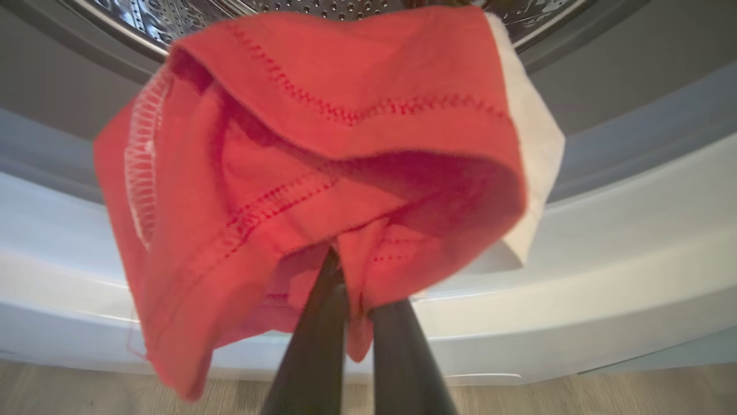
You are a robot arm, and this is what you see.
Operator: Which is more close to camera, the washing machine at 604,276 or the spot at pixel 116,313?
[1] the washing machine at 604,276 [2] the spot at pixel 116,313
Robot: 1
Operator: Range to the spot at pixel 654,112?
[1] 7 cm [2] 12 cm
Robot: 1
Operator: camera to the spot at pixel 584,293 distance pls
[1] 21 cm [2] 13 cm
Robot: 2
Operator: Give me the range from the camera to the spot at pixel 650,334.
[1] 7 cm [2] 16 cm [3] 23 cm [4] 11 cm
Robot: 2
